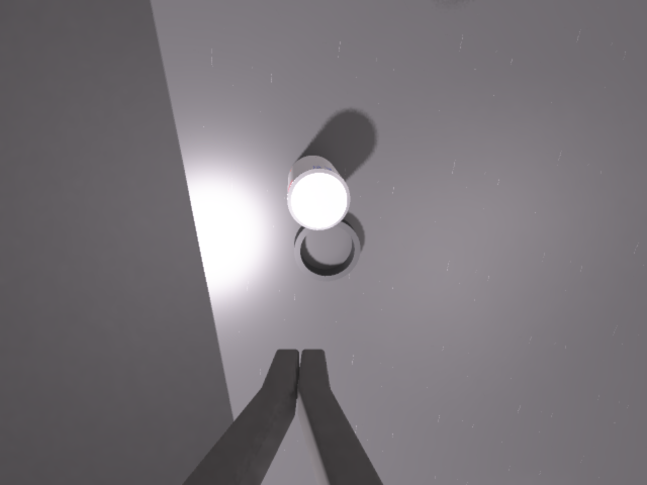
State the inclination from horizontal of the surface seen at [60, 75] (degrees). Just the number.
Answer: 0
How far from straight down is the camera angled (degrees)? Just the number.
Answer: 21
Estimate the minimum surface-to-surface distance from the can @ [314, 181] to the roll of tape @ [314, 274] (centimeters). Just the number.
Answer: 1.8
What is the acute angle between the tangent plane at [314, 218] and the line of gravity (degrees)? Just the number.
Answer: 90
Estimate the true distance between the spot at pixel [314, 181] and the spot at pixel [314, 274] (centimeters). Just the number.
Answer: 17.9
